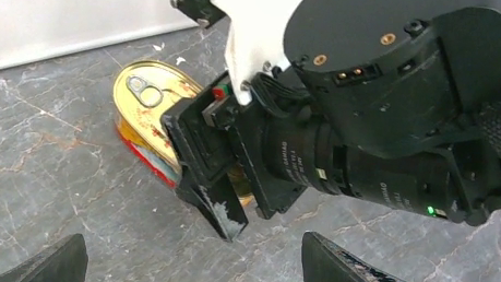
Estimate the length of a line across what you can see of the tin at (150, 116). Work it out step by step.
Actual size: about 7.9 cm
Endpoints: (140, 158), (163, 63)
Size in pixels = sqrt((163 - 140)^2 + (158 - 63)^2) = 98 px
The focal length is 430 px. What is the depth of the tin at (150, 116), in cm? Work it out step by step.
Distance from the camera = focal length * actual size / size in pixels = 430 * 7.9 / 98 = 34.7 cm
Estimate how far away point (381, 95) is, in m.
0.140
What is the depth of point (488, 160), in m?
0.175
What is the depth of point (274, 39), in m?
0.226
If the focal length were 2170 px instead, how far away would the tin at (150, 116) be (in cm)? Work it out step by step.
Distance from the camera = focal length * actual size / size in pixels = 2170 * 7.9 / 98 = 174.9 cm
